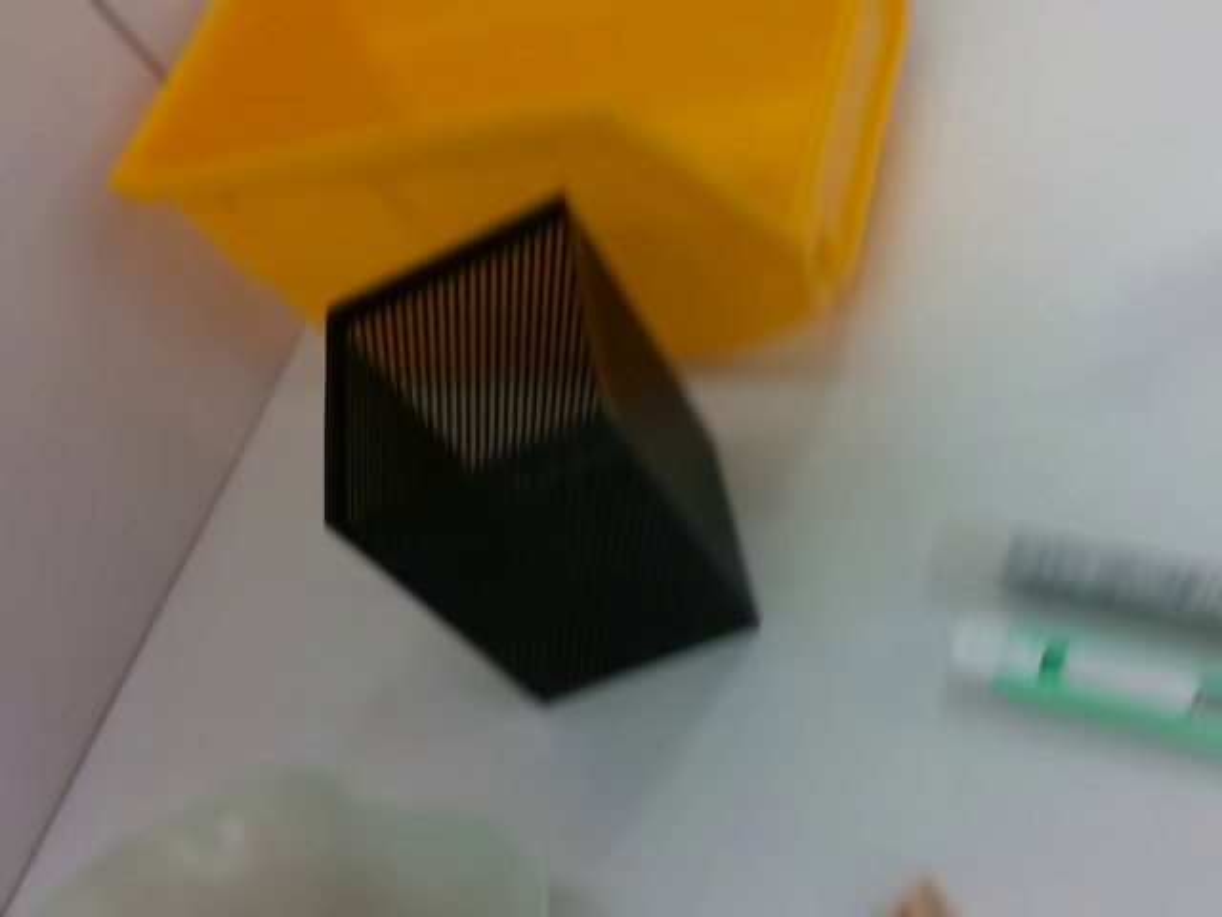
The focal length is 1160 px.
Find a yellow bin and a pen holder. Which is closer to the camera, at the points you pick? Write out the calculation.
Yellow bin: pixel (573, 155), depth ≈ 29.1 cm
Pen holder: pixel (518, 478), depth ≈ 24.7 cm
Comparison: 24.7 < 29.1
Closer to the camera: pen holder
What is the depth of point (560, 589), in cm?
28.3
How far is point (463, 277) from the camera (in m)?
0.280
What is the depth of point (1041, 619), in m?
0.277
